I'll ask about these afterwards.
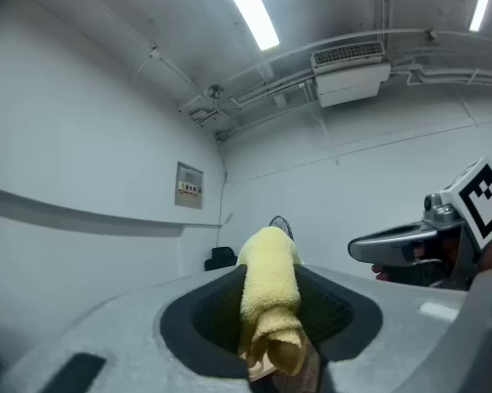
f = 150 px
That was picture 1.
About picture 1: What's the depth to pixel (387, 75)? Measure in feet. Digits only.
3.5
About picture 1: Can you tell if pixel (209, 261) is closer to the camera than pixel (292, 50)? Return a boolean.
false
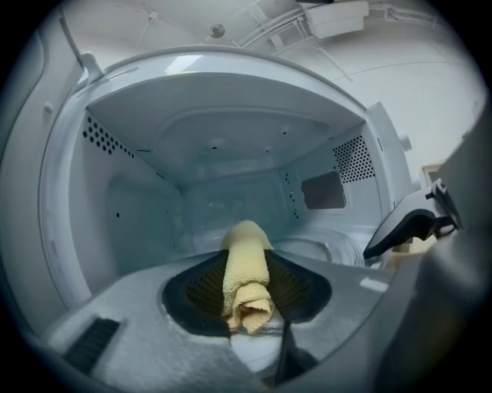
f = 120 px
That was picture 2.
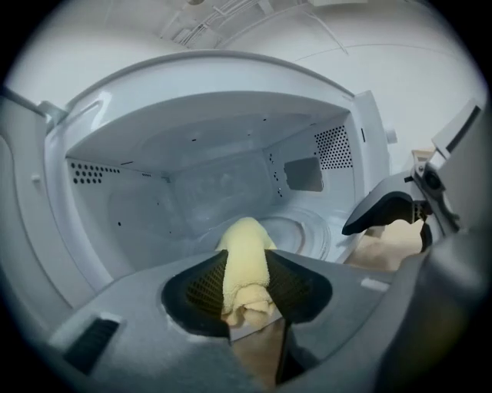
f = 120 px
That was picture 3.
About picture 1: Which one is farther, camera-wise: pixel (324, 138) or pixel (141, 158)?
pixel (324, 138)
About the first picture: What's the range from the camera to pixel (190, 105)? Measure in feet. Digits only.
6.5
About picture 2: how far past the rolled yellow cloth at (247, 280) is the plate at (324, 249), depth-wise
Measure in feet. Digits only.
0.3
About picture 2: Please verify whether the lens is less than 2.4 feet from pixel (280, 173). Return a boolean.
true
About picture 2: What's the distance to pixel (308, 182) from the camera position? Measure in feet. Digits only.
0.8
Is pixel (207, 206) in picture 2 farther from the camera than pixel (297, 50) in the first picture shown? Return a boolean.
false
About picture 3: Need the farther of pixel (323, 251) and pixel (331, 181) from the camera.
pixel (331, 181)
